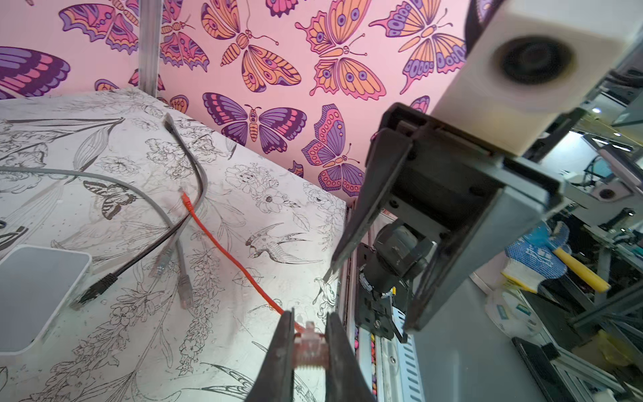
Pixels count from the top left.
- distance from camera to point 274,250? Report lengths in cm.
- 42.7 centimeters
- whats closer to the camera point 213,324 or point 222,283
- point 213,324
- depth from camera for point 385,362
Report lengths in cm.
- 36.6 centimeters
- Please tell me the depth of point 363,73 as seen from the camera. Report lengths in cm.
- 57.4 centimeters
- What is the distance between the camera and point 49,167? Report lengths in cm.
- 33.3 centimeters
